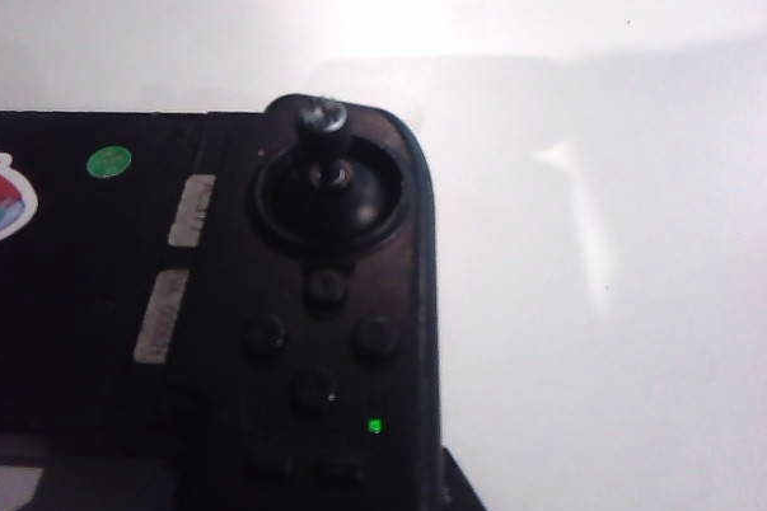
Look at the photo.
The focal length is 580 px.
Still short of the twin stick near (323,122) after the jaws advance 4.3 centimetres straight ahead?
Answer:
No
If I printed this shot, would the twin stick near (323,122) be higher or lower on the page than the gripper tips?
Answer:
Higher
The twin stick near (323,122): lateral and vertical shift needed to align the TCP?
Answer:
Right 0.1 centimetres, up 4.7 centimetres
